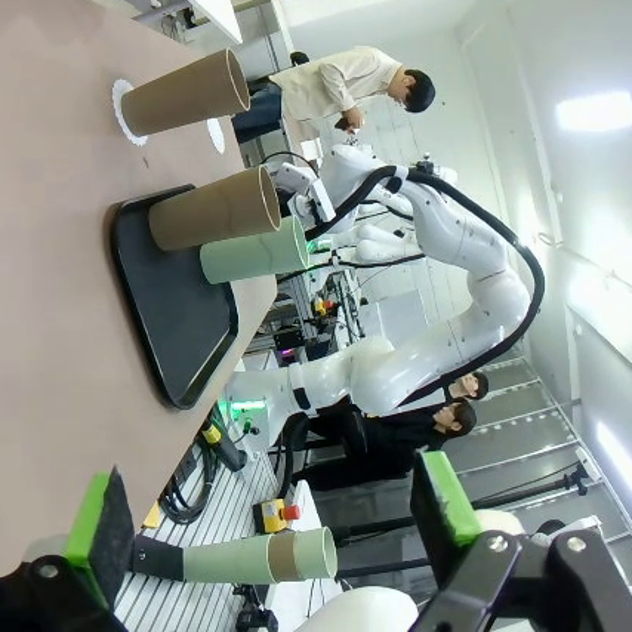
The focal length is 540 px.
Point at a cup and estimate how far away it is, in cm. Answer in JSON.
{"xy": [270, 253], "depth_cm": 79.4}
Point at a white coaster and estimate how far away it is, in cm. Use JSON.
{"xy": [122, 85], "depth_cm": 67.9}
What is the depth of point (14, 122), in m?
0.436
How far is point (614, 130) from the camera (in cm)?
281.9
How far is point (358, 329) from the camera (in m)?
2.971
